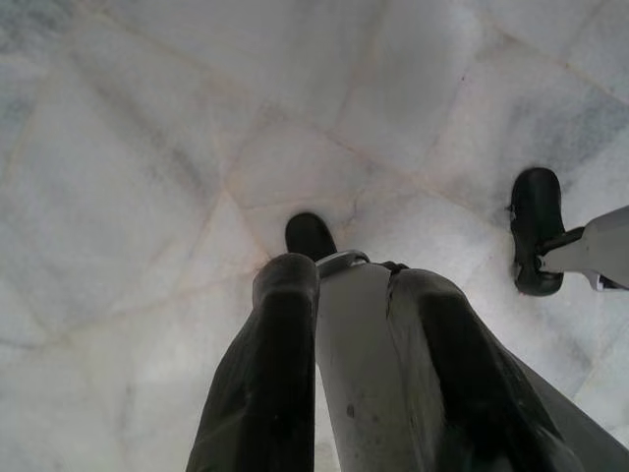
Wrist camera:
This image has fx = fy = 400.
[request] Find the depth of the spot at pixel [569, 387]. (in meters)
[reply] 0.656 meters.
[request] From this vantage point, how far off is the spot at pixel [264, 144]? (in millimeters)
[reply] 596 millimeters.
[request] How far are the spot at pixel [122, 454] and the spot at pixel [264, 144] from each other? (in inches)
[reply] 22.9 inches.
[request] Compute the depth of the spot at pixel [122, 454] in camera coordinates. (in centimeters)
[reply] 67.5 centimeters.
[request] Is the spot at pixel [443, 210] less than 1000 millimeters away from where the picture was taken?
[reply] Yes.
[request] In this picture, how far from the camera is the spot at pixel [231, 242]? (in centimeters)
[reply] 61.8 centimeters.
